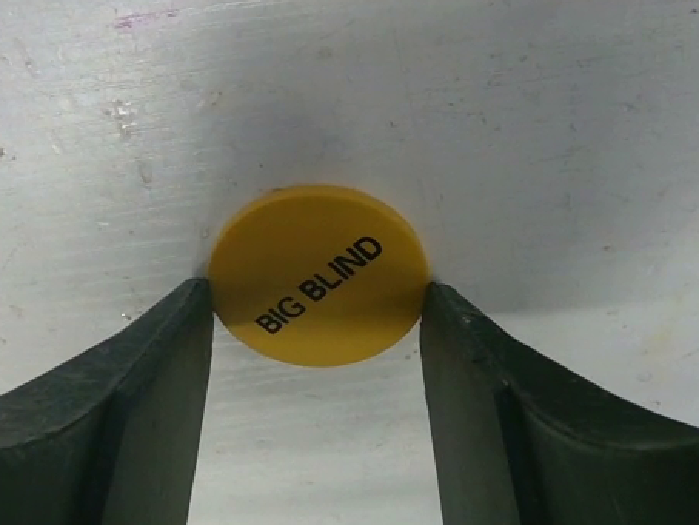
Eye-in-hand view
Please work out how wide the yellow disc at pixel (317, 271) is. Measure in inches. 1.8 inches
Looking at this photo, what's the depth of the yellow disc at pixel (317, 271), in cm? 14.2 centimeters
